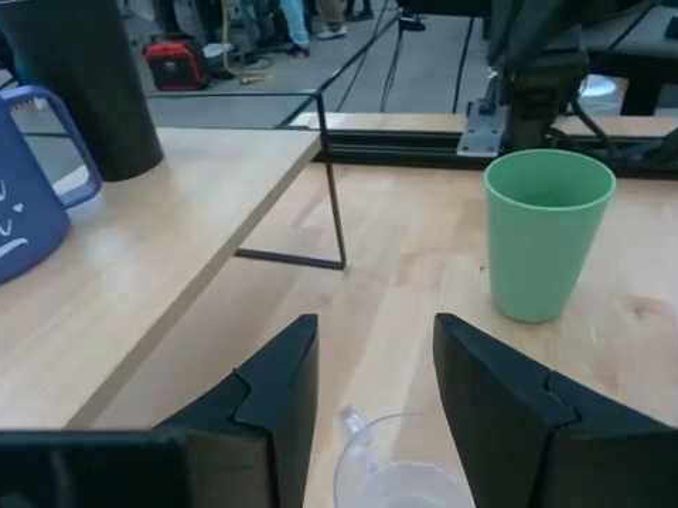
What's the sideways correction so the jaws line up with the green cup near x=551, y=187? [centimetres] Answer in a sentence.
For the fingers to line up with the green cup near x=551, y=187, the hand should shift 15.6 centimetres to the right.
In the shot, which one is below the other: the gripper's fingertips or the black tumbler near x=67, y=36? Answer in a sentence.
In the shot, the gripper's fingertips are below the black tumbler near x=67, y=36.
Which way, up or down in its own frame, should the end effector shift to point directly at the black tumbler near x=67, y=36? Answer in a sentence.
To aim directly at the black tumbler near x=67, y=36, the end effector must shift, in its own frame, up.
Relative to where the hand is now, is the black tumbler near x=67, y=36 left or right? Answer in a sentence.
Relative to my fingers, the black tumbler near x=67, y=36 is on my left.
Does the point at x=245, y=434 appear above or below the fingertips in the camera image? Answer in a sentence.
The point at x=245, y=434 appears below the fingertips in the camera image.
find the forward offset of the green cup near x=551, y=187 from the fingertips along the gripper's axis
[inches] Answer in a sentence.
The gripper's remaining advance to be level with the green cup near x=551, y=187 is 10.1 inches.
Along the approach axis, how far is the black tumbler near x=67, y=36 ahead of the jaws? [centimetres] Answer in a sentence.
The remaining forward travel before the fingers are even with the black tumbler near x=67, y=36 is 22.4 centimetres.
